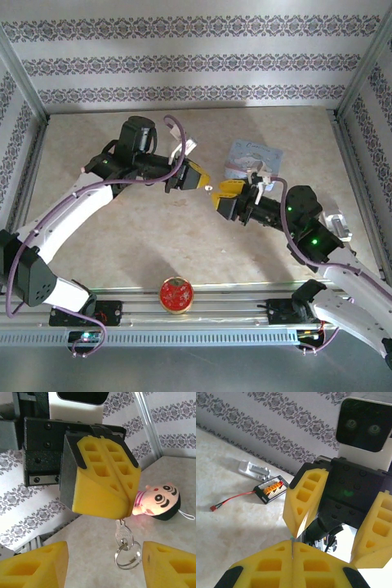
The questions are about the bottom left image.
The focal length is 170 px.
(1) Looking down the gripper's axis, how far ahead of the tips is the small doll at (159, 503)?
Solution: 33.6 cm
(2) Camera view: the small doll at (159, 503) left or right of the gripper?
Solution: right
